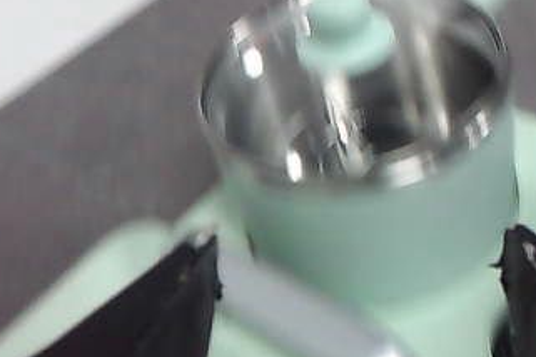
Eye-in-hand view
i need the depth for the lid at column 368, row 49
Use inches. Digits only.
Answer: 14.3
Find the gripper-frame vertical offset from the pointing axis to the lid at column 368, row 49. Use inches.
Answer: down 1.8
